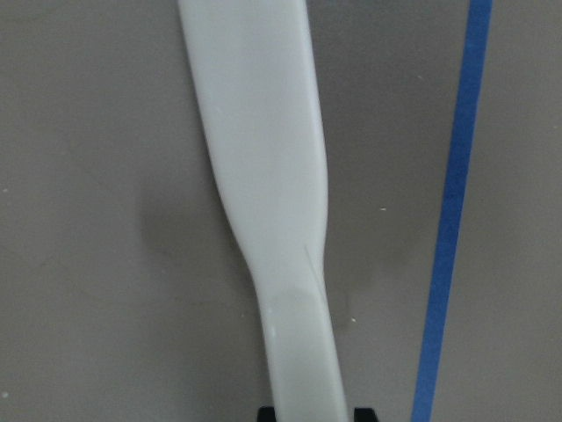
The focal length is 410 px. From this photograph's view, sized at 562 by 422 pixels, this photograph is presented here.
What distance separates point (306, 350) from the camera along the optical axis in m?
0.165

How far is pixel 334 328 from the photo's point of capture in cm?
20.0

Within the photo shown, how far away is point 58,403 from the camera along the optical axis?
0.668 ft

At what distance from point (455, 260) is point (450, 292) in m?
0.016

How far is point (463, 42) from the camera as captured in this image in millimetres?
178

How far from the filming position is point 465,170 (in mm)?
188

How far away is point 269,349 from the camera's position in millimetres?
169

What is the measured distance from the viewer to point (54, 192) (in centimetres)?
18.5

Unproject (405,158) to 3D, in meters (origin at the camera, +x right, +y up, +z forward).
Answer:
(0.057, 0.023, 0.186)

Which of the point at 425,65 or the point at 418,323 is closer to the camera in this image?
the point at 425,65

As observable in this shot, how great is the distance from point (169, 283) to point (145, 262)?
15mm

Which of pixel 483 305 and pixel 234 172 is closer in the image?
pixel 234 172

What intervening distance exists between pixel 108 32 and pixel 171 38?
0.088 feet

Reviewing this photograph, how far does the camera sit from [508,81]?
0.597 ft

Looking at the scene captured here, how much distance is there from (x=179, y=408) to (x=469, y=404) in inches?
5.86

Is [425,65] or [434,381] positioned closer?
[425,65]

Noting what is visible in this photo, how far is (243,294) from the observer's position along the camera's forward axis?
0.196 m

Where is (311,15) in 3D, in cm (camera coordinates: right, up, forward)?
(1.3, 8.4, 17.5)

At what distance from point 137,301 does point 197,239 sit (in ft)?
0.139

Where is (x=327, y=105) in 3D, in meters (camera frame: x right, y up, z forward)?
(0.020, 0.046, 0.181)

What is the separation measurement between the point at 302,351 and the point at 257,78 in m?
0.111
